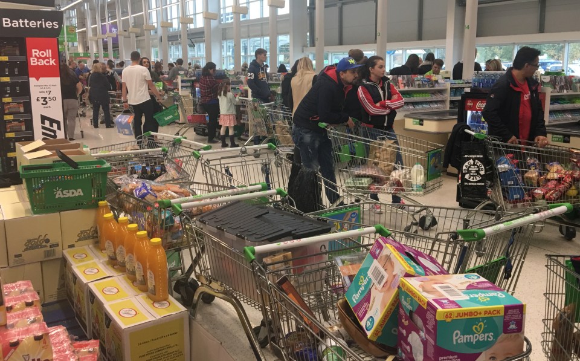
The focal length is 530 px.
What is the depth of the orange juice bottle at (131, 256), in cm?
304.3
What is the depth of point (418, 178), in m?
4.87
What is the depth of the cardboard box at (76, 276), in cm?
334.0
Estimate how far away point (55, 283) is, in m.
3.44
